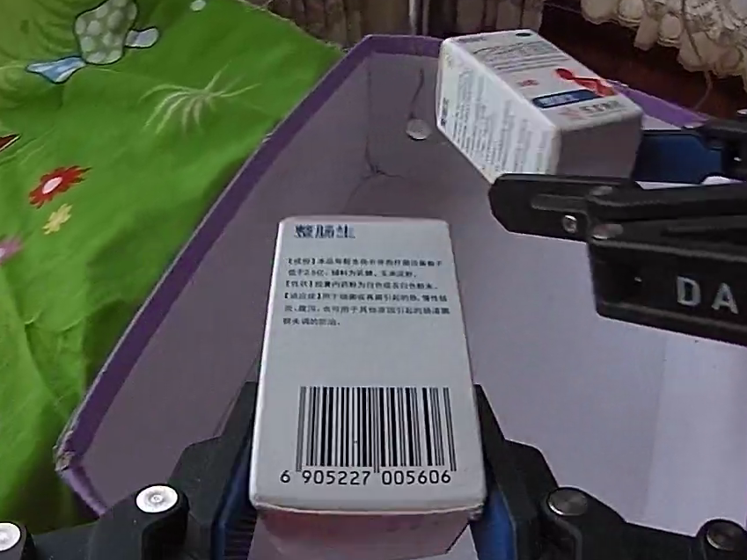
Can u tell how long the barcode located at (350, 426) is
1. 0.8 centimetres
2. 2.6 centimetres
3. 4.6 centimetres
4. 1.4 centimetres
2. 2.6 centimetres

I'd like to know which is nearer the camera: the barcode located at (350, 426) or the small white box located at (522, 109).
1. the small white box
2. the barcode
2. the barcode

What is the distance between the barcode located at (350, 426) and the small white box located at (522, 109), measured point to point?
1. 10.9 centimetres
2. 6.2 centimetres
1. 10.9 centimetres

